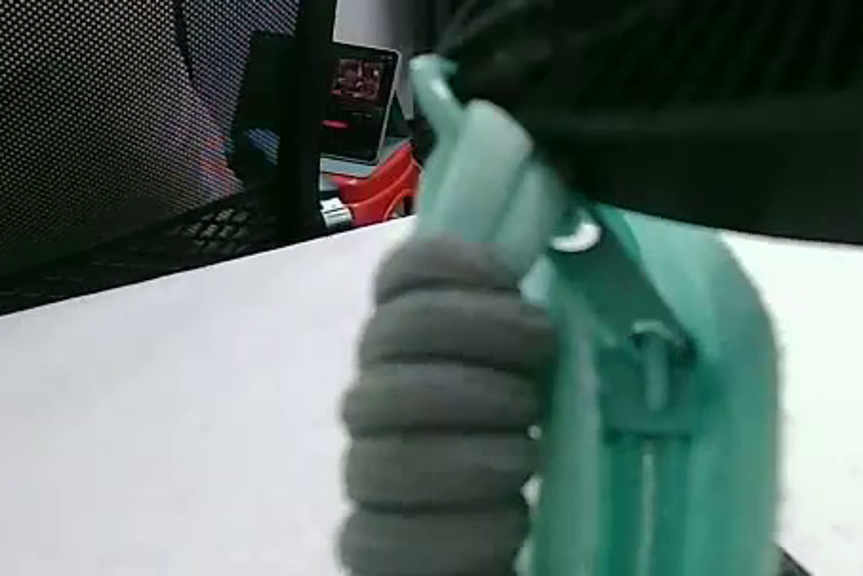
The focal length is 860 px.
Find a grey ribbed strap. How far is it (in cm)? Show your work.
Position in the image: (441, 411)
Edges: (345, 479), (525, 502)
Span in the image = sqrt((525 - 345)^2 + (502 - 479)^2) = 181 px
Actual span ≈ 1.5 cm
Depth = focal length * actual span / span in the image = 860 * 1.5 / 181 = 7.1 cm
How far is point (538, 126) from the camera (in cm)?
7.9
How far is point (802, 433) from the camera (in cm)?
40.5
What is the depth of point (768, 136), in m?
0.063
